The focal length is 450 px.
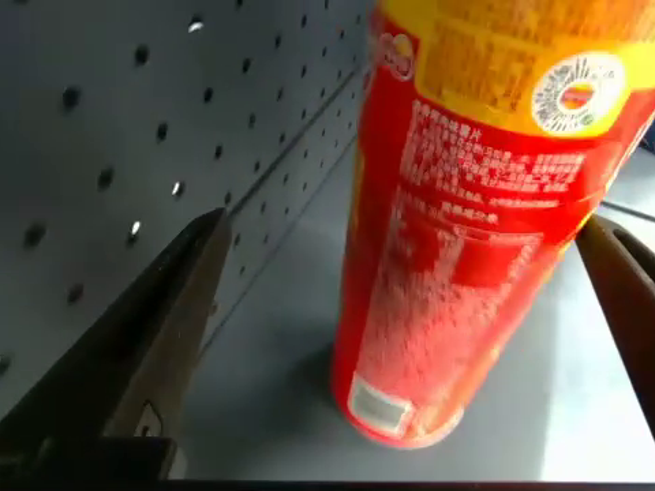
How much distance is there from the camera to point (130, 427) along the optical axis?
0.07 metres

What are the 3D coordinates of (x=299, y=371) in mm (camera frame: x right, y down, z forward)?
(-13, 61, 218)

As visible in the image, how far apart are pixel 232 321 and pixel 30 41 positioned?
0.15 meters

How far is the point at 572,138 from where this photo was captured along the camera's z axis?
0.08 m

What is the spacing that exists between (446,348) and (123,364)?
0.285ft

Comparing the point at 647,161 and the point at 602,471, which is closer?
the point at 602,471

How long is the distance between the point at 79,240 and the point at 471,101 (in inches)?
4.44

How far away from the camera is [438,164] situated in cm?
9.1

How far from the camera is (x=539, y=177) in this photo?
85mm

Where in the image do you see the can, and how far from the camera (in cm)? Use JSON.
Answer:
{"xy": [479, 273], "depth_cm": 10.6}

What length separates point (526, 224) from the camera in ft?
0.31

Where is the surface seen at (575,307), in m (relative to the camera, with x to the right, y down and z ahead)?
(0.146, 0.037, 0.250)

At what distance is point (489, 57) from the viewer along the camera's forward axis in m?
0.07

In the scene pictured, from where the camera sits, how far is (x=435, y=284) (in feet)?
0.37

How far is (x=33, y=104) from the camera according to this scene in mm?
108

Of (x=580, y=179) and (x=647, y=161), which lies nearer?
(x=580, y=179)

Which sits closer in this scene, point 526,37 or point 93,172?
point 526,37

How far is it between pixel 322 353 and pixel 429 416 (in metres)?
0.07
